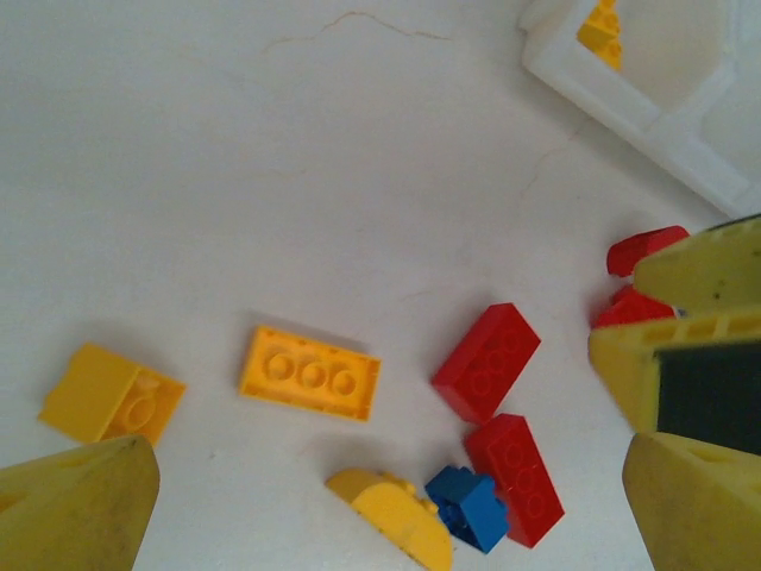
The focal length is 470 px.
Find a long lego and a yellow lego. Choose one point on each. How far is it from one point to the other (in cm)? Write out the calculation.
Long lego: pixel (382, 499), depth ≈ 20.3 cm
Yellow lego: pixel (291, 369), depth ≈ 21.4 cm
Difference in the image plane ≈ 6.8 cm
Depth difference = 21.4 - 20.3 = 1.1 cm
Total distance = √(difference in the image plane² + depth difference²) = √(6.8² + 1.1²) = 6.9 cm
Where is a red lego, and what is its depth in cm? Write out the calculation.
Location: (488, 362)
Edge pixels: (453, 408), (523, 318)
Span in the image = √((523 - 453)² + (408 - 318)²) = 114 px
True span ≈ 6.5 cm
Depth = focal length · true span / span in the image = 470 · 6.5 / 114 = 26.8 cm
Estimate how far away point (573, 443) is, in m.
0.306
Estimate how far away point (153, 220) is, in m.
0.203
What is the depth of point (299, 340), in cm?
21.6
